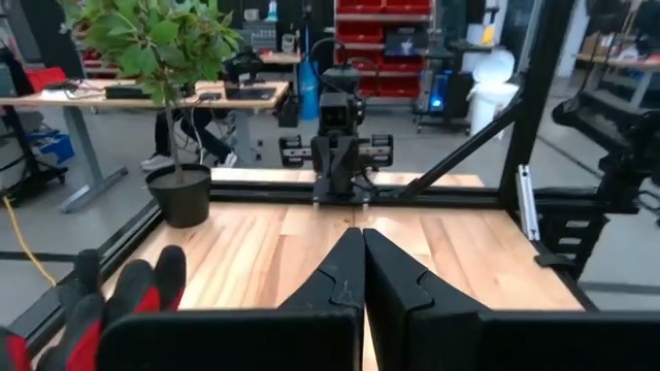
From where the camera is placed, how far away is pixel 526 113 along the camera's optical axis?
2.077 feet

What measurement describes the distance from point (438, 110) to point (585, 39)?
2633 millimetres

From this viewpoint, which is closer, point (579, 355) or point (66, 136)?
point (579, 355)

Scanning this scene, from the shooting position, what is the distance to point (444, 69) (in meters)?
4.046

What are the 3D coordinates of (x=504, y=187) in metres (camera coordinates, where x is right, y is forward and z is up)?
(0.368, 0.710, 0.003)

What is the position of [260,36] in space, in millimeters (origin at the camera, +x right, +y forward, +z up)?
(-985, 4523, 2069)

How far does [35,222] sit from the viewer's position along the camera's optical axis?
2.178 metres

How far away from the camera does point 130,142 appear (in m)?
3.546

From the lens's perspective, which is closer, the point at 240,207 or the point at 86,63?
the point at 240,207

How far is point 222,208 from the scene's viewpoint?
729 mm

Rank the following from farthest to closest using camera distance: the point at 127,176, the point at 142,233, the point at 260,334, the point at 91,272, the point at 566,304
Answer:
the point at 127,176 > the point at 142,233 > the point at 566,304 > the point at 91,272 > the point at 260,334

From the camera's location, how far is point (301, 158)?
21.97 inches

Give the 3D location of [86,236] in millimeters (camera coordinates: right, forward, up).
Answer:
(-1532, 2053, -298)

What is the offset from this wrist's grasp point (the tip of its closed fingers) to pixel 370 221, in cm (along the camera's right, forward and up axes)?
(6.8, 57.7, -4.8)

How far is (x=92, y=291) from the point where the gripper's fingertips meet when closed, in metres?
0.206

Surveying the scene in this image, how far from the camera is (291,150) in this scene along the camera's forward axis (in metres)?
0.552

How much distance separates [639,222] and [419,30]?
318.8 centimetres

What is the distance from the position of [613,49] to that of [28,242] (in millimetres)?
6590

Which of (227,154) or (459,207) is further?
(227,154)

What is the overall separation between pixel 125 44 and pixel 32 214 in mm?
2519

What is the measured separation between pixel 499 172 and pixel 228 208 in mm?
2906

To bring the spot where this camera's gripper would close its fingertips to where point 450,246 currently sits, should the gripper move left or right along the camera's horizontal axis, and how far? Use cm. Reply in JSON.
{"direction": "right", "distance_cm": 20.5}

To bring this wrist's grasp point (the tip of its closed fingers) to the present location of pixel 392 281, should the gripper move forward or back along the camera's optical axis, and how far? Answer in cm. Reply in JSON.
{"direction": "back", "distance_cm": 4.0}

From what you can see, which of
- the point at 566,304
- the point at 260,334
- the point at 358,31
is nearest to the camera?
the point at 260,334

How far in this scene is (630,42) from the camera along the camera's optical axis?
447.1 cm

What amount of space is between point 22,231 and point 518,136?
2748 millimetres

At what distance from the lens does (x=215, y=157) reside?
3033 millimetres
